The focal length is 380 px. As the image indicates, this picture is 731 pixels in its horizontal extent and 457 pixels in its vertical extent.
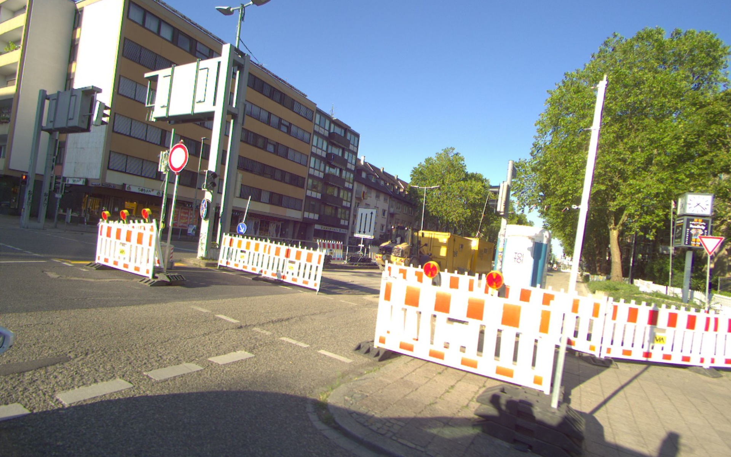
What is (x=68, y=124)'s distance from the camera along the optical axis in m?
18.6

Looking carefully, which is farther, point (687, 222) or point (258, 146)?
point (258, 146)

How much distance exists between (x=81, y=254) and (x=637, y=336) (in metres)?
15.5

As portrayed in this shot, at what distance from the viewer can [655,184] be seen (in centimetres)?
2584

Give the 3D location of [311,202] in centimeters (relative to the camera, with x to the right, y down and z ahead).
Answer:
(-754, -465, 5063)

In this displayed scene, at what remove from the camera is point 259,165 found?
42.0 meters

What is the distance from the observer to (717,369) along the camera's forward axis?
23.8 ft

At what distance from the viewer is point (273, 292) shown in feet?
29.0

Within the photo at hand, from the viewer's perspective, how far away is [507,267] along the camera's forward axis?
960 cm

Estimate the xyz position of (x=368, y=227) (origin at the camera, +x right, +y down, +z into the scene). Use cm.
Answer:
(6, -60, 2063)

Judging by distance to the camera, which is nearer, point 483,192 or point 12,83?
point 12,83

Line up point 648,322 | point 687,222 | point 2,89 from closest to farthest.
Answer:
point 648,322, point 687,222, point 2,89

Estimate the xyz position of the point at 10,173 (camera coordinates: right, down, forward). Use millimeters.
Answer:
(-28074, -4982, 29552)

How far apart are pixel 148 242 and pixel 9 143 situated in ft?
106

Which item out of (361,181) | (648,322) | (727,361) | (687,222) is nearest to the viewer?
(648,322)

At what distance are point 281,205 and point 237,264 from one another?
34962 mm

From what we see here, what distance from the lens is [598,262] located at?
58.9m

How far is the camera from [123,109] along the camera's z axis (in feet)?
95.3

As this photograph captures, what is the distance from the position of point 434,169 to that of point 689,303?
190ft

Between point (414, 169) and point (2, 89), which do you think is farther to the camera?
point (414, 169)

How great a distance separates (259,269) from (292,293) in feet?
7.24

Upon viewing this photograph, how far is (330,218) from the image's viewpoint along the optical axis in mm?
53161

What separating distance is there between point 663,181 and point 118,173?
40.3 meters
